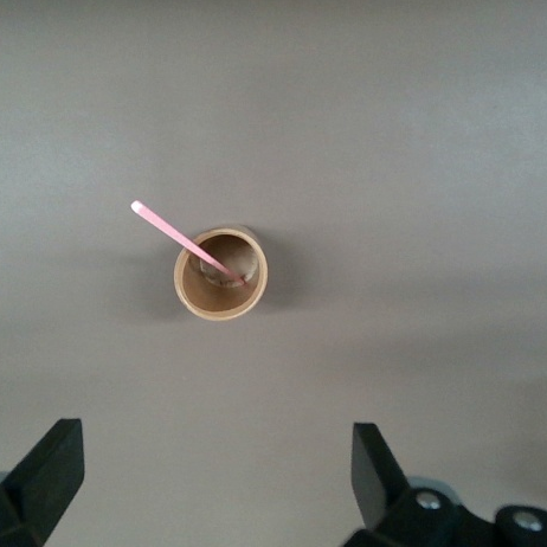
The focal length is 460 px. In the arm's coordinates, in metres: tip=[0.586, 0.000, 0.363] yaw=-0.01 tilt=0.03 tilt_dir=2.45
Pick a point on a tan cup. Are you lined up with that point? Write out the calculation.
Tan cup: at (216, 297)
Spot straight below the gripper: (242, 304)
Gap right in the picture: about -0.028 m
Gap up in the picture: about -0.003 m
Picture right, in the arm's axes = (cos(yaw), sin(yaw)) = (cos(-0.01), sin(-0.01)) = (1.000, -0.010)
Picture up, in the arm's axes = (-sin(yaw), cos(yaw)) = (0.010, 1.000)
Move = gap right * picture right + gap up * picture up = -0.028 * (1.000, -0.010) + (-0.003) * (0.010, 1.000) = (-0.028, -0.003) m
Target = tip + move = (0.586, 0.000) + (-0.028, -0.003) = (0.558, -0.003) m
Length of the move = sqrt((-0.028)^2 + (-0.003)^2) = 0.028 m
Lined up (within 0.02 m)? 0.028 >= 0.02, so no
